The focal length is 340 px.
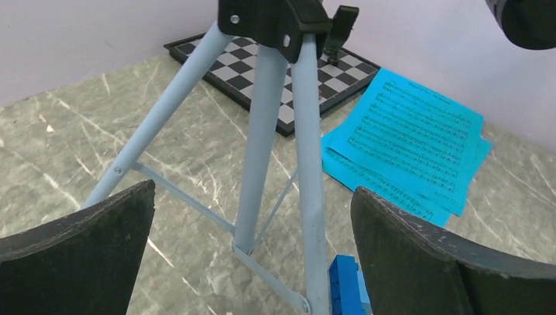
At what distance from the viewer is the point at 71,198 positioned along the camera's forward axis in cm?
38.4

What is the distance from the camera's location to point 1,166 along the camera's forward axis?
39.9 centimetres

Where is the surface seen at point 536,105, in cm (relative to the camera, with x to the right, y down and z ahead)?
(46.8, -9.4, 62.0)

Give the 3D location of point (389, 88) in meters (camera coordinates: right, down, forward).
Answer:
(0.212, -0.132, 0.646)

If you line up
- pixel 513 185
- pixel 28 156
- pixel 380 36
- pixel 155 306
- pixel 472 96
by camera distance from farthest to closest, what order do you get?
pixel 380 36, pixel 472 96, pixel 513 185, pixel 28 156, pixel 155 306

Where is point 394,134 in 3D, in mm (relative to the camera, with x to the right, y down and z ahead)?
(195, -39, 569)

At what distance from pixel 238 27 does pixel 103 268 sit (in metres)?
0.14

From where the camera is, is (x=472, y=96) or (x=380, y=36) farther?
(x=380, y=36)

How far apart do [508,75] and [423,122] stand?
0.19 m

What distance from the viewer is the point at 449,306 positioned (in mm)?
72

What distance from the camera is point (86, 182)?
40.4 cm

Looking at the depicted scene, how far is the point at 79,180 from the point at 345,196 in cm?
33.8

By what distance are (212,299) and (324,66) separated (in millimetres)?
484

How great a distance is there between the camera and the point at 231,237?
0.38 metres

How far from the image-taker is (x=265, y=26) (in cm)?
17.8

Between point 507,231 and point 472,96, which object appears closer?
point 507,231

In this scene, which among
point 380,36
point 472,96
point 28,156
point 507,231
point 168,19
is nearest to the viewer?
point 28,156

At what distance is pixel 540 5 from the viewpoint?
0.690 feet

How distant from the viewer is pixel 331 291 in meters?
0.35

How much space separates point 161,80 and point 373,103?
380 mm

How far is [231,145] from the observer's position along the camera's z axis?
1.612ft

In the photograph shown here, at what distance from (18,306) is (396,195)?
17.91 inches

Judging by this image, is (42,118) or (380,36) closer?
(42,118)
